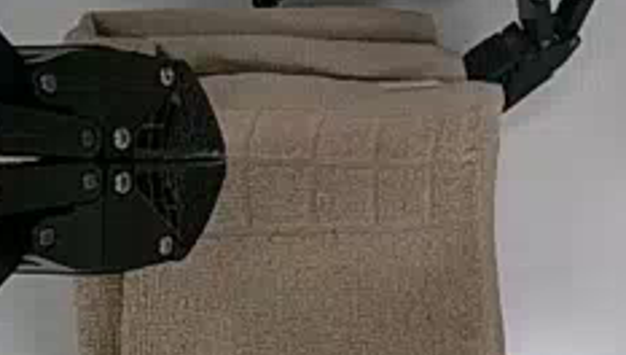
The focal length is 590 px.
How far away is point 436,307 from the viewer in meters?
0.28

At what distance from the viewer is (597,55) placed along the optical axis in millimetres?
337

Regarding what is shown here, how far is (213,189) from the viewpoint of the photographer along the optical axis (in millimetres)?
202

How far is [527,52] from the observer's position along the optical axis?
270mm

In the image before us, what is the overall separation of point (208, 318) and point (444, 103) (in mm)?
136

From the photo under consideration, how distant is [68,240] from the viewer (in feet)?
0.50

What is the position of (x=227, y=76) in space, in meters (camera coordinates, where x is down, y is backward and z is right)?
(-0.040, -0.238, -0.033)

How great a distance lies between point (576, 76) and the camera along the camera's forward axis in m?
0.33

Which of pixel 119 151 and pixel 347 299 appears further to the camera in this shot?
pixel 347 299

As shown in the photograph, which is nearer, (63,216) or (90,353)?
(63,216)

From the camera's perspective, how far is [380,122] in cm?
25.8

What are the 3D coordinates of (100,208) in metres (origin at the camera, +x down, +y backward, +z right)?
(0.008, -0.158, -0.052)

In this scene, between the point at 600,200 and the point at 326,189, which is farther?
the point at 600,200

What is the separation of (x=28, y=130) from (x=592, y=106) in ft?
1.02

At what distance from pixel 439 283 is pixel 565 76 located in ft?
0.50

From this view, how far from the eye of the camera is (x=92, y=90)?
15.9 centimetres

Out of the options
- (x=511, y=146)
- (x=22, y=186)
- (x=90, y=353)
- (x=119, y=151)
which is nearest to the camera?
(x=22, y=186)

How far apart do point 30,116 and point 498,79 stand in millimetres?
209

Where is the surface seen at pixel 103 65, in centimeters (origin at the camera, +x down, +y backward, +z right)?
(-2.9, -16.1, -5.3)

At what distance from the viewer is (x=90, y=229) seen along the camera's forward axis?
0.16m

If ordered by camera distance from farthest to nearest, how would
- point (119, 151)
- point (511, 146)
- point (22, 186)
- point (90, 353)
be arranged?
point (511, 146), point (90, 353), point (119, 151), point (22, 186)

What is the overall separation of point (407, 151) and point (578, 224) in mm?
155

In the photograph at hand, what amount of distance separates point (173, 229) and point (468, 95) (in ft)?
0.48
